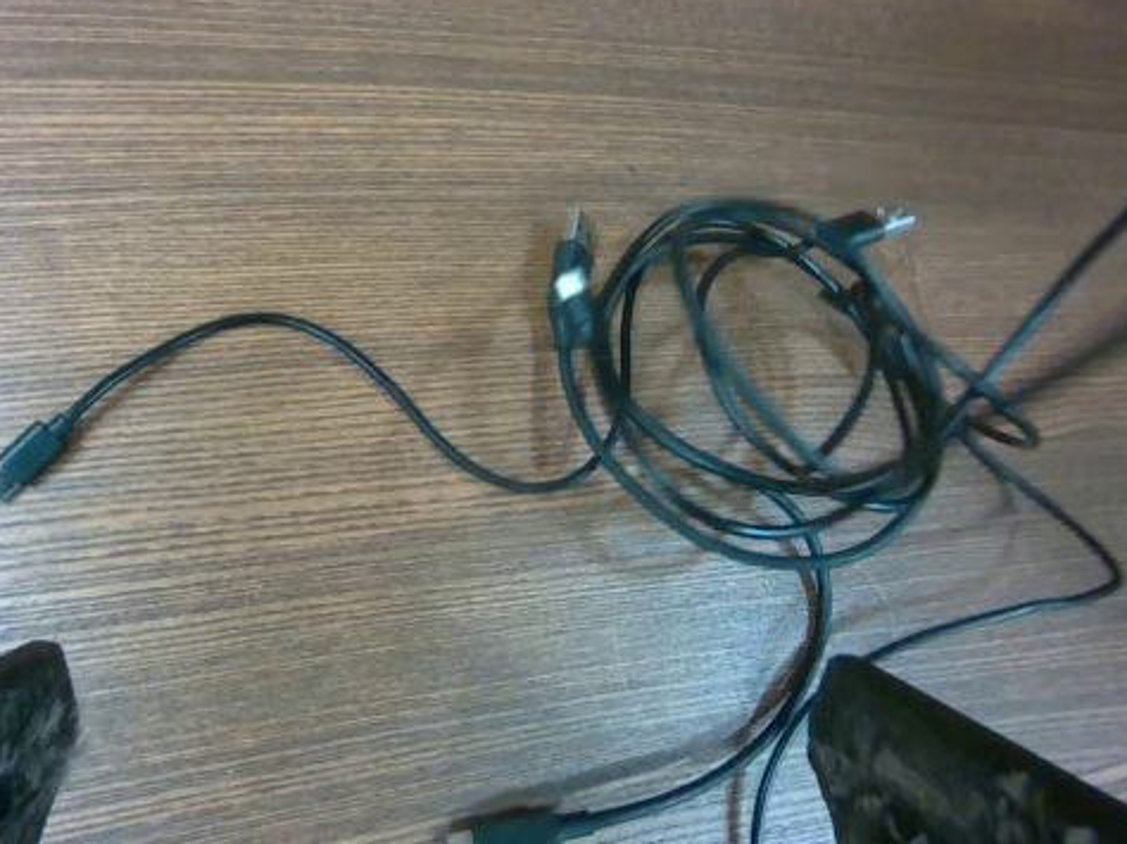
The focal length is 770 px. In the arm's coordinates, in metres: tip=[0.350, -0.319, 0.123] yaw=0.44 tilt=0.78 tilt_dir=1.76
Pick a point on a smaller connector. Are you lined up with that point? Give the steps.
Smaller connector: pixel (32, 452)
Going straight down, the gripper lands at: (336, 667)
Offset right in the picture ≈ -0.086 m
Offset up in the picture ≈ 0.055 m
Picture right, in the arm's axes = (cos(yaw), sin(yaw)) = (cos(0.44), sin(0.44)) = (0.905, 0.426)
Picture up, in the arm's axes = (-sin(yaw), cos(yaw)) = (-0.426, 0.905)
Move = offset right * picture right + offset up * picture up = -0.086 * (0.905, 0.426) + 0.055 * (-0.426, 0.905) = (-0.101, 0.013) m
New position = tip + move = (0.350, -0.319) + (-0.101, 0.013) = (0.249, -0.306) m
Length of the move = sqrt((-0.101)^2 + 0.013^2) = 0.102 m
Lined up (within 0.02 m)? 0.102 >= 0.02, so no
